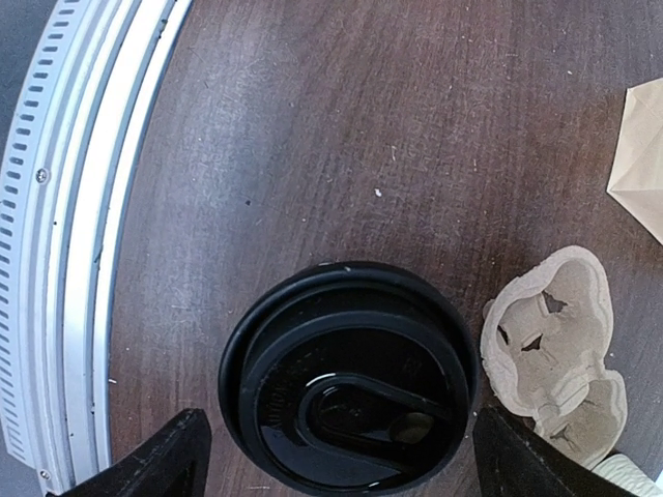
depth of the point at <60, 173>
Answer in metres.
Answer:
Looks like 0.188 metres.
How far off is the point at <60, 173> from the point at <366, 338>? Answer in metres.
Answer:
I get 0.234 metres.
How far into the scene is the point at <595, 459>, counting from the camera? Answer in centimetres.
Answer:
Around 20.6 centimetres.
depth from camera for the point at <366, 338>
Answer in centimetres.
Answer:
Its depth is about 9.3 centimetres.
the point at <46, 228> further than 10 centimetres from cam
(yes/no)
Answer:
Yes
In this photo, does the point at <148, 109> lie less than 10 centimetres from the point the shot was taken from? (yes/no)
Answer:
No
